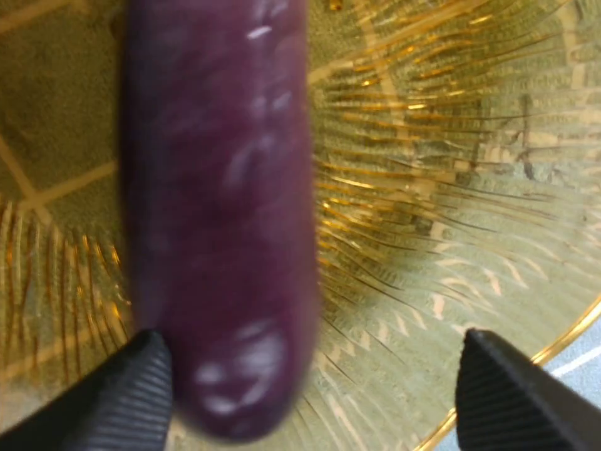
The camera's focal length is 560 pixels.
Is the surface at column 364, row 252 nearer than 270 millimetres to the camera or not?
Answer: yep
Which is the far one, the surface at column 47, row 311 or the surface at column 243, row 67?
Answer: surface at column 47, row 311
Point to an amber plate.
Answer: column 528, row 156
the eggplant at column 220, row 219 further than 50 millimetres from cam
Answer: yep
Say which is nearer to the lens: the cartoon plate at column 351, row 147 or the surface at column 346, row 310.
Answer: not in view
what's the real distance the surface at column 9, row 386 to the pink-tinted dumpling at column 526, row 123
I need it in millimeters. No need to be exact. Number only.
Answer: not visible
